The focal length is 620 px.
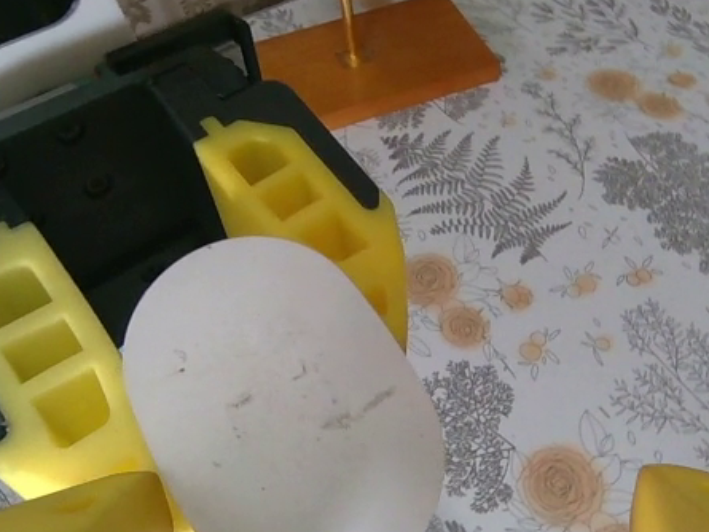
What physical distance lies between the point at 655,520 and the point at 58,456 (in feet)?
0.293

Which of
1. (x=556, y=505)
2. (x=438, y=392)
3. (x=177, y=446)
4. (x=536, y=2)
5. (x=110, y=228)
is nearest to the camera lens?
(x=177, y=446)

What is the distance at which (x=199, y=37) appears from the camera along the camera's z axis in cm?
15.6

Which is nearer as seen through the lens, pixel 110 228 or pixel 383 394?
pixel 383 394

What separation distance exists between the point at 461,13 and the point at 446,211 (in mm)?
215

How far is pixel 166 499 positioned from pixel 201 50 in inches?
3.89

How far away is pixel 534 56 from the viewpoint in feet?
1.711

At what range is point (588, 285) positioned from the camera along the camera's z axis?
382 mm

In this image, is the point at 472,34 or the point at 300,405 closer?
the point at 300,405

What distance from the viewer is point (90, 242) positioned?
152 millimetres

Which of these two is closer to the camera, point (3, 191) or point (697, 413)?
point (3, 191)

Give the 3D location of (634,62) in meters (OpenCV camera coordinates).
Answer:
(0.233, -0.169, 0.500)

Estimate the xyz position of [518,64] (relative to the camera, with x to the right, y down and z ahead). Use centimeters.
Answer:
(13.9, -17.1, 51.7)

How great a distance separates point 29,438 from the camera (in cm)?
10.0

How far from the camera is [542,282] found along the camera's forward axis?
38.8 cm

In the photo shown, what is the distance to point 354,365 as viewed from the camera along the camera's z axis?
0.096 metres

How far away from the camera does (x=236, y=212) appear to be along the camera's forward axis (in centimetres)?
13.0

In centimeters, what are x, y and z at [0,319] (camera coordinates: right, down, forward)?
(-6.2, 0.9, 11.2)

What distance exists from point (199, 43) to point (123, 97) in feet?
0.095

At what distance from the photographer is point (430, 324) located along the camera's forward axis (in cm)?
38.0

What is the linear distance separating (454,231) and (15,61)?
12.48 inches

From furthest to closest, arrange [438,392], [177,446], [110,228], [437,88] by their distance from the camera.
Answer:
1. [437,88]
2. [438,392]
3. [110,228]
4. [177,446]

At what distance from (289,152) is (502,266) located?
0.953ft
